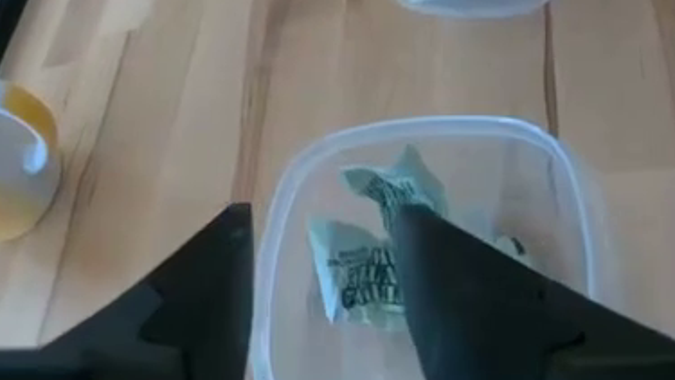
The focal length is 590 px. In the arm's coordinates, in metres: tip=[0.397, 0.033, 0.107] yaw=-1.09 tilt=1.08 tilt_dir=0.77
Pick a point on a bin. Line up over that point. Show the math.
Bin: at (308, 361)
Spot straight below the gripper: (454, 363)
Error right in the image ≈ -0.050 m
Error up in the image ≈ 0.007 m
Image right, in the arm's axes = (cos(yaw), sin(yaw)) = (cos(-1.09), sin(-1.09)) = (0.462, -0.887)
Image up, in the arm's axes = (-sin(yaw), cos(yaw)) = (0.887, 0.462)
Move = error right × image right + error up × image up = -0.050 × (0.462, -0.887) + 0.007 × (0.887, 0.462) = (-0.017, 0.048) m
Target = tip + move = (0.397, 0.033) + (-0.017, 0.048) = (0.380, 0.081) m
Distance to move = √((-0.017)² + 0.048²) = 0.051 m
Lined up to begin with (within 0.02 m)? 0.051 ≥ 0.02, so no
